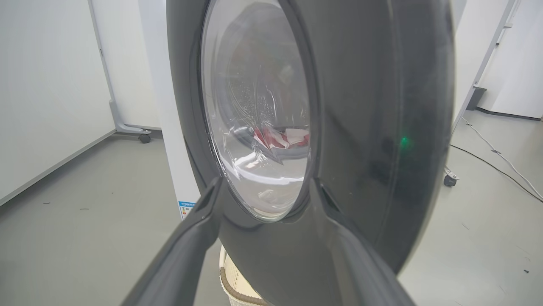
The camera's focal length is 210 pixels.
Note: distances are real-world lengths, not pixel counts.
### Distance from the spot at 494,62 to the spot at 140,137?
About 395 cm.

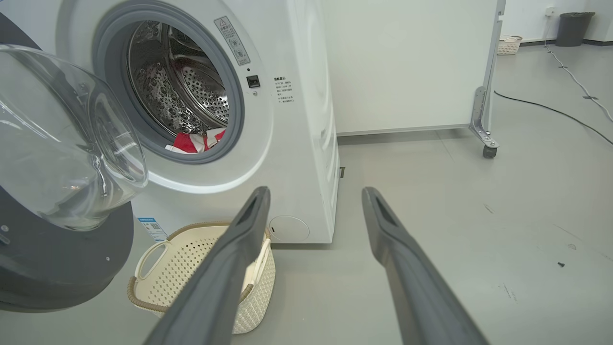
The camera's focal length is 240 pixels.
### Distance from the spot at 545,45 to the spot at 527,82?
About 127 cm.

